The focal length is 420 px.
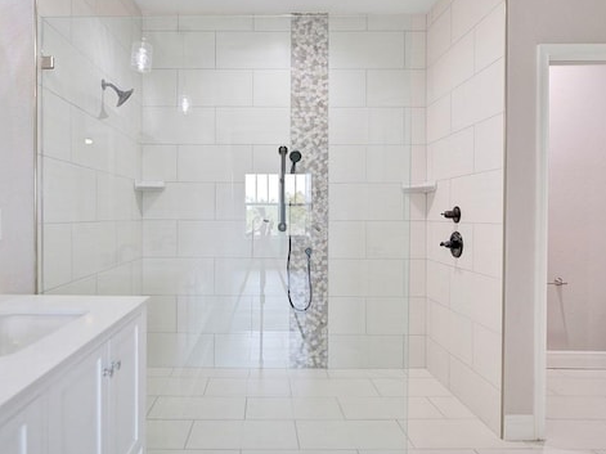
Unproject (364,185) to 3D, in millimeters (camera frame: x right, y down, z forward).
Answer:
(300, -206, 2119)

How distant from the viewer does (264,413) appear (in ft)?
6.69

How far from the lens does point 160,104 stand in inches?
77.8

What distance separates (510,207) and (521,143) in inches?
13.0

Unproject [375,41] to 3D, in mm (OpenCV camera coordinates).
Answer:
(391, -1025, 2338)

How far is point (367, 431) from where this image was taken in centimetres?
201

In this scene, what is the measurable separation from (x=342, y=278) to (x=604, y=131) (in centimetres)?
251

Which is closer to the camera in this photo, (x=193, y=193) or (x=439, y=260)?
(x=193, y=193)

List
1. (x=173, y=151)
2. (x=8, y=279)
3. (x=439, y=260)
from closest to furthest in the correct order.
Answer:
(x=8, y=279) → (x=173, y=151) → (x=439, y=260)

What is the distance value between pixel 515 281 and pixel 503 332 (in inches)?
10.5

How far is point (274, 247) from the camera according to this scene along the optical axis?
6.94 feet

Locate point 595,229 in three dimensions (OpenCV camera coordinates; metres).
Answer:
(2.20, 0.02, 3.40)

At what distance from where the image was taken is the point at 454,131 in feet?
8.84

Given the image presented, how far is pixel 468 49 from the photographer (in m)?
2.54

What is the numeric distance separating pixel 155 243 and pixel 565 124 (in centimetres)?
317

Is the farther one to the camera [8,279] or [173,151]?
[173,151]

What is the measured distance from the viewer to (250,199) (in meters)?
2.05

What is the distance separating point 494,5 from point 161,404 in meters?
2.65

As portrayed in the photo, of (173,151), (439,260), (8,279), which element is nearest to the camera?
(8,279)

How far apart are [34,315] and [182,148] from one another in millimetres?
999

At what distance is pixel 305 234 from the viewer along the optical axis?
215 centimetres

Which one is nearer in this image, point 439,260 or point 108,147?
point 108,147

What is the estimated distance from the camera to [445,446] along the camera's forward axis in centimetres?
214
